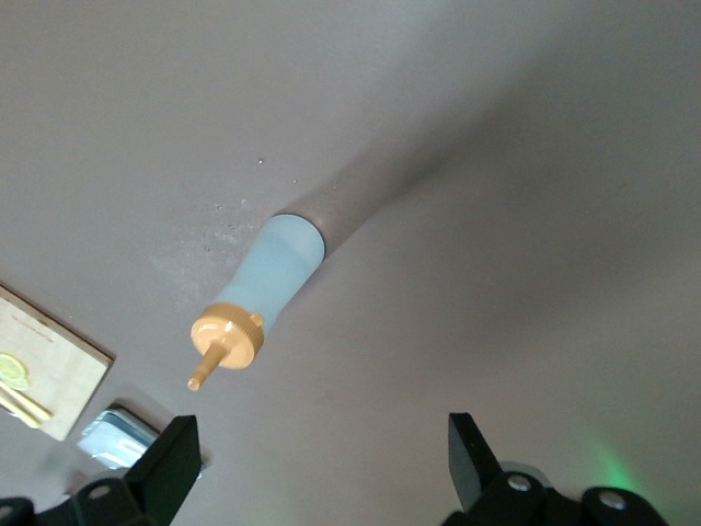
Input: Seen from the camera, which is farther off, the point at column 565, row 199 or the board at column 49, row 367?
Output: the board at column 49, row 367
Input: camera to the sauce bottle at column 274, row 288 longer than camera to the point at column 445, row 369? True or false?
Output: false
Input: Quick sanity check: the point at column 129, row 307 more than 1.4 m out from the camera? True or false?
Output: false
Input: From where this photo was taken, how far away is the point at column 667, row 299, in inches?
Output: 15.2 in
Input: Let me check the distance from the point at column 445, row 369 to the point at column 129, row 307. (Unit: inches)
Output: 16.8 in
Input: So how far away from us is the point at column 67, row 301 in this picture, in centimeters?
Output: 60.5 cm
